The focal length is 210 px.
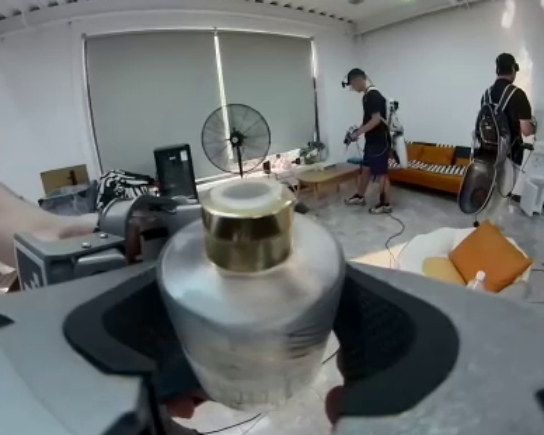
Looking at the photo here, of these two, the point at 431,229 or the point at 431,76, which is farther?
the point at 431,76

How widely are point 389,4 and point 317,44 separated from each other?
4.597 ft

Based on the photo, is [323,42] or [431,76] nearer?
[431,76]

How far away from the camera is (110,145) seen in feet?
7.013

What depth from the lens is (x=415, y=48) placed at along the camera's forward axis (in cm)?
240.1

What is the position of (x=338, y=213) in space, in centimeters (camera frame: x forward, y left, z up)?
(276.6, -86.7, 2.7)

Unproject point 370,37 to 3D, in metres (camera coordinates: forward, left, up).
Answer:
(2.890, -2.008, 3.243)

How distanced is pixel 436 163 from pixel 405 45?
204.4 cm

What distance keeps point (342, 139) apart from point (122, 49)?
3.910 metres

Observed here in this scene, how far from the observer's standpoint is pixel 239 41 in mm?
2364

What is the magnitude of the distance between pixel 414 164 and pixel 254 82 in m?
2.831

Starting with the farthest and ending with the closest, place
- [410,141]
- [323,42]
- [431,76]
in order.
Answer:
[410,141] > [323,42] > [431,76]

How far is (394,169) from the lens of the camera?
123.06 inches

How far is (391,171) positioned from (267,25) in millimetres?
3092

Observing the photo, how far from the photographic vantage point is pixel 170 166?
204.1 cm

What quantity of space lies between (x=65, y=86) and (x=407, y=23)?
203.93 inches

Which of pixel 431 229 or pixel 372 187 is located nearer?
pixel 431 229

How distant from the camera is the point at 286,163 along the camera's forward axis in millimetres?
3551

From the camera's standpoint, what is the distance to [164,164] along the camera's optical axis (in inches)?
78.95

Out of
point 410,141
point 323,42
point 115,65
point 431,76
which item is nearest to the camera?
point 115,65

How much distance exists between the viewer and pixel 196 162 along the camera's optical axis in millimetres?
2819

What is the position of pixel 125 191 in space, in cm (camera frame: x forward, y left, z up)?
(199.3, 158.4, 20.8)

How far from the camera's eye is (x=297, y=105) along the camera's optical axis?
3312 millimetres
